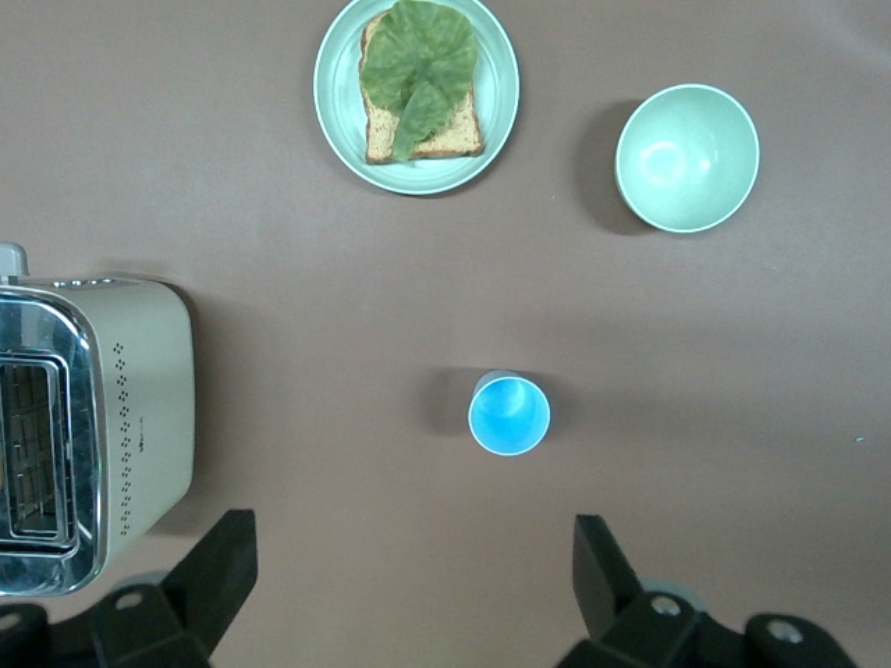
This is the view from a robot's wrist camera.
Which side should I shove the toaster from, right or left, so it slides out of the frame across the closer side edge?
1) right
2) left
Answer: 1)
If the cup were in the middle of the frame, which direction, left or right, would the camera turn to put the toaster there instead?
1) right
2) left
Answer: 2)
